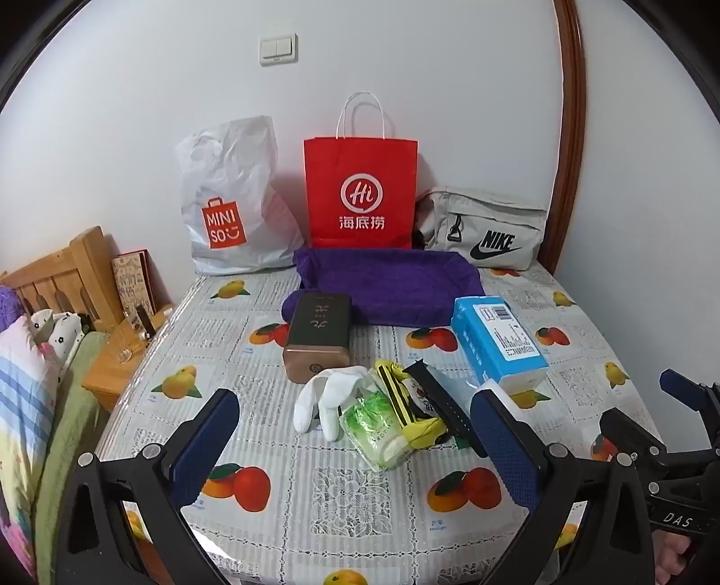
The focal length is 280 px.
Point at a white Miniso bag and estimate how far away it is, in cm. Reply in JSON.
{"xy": [234, 203], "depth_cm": 44.6}
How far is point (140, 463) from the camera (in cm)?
5.4
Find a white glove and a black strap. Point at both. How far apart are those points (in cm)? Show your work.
White glove: pixel (331, 398), depth ≈ 28.8 cm
Black strap: pixel (443, 405), depth ≈ 27.3 cm
Difference across the image ≈ 12.0 cm
Depth difference = 28.8 − 27.3 = 1.5 cm
Straight-line distance = √(difference across the image² + depth difference²) = √(12.0² + 1.5²) = 12.1 cm
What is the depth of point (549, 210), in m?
0.67
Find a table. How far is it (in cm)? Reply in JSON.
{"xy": [351, 495], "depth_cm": 23.8}
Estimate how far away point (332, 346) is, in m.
0.32
